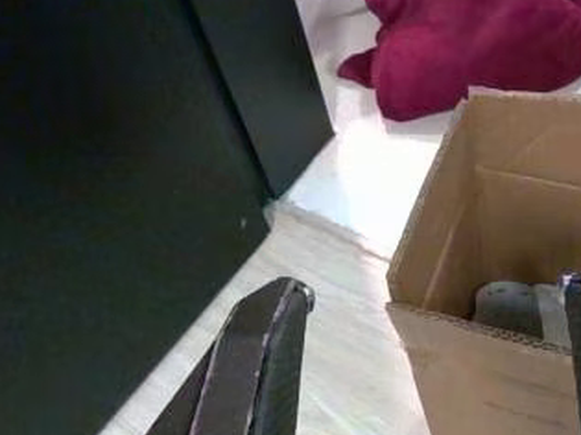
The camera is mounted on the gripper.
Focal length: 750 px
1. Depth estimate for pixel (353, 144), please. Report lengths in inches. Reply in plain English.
Depth: 41.3 in.
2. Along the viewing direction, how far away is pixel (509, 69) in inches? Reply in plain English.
It's roughly 38.3 in from the lens.
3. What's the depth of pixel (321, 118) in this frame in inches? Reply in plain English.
40.0 in.
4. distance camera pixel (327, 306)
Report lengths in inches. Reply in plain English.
Approximately 36.0 in.
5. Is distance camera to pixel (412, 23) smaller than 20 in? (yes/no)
no
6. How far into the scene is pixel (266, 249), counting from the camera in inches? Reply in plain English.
Close to 38.7 in.
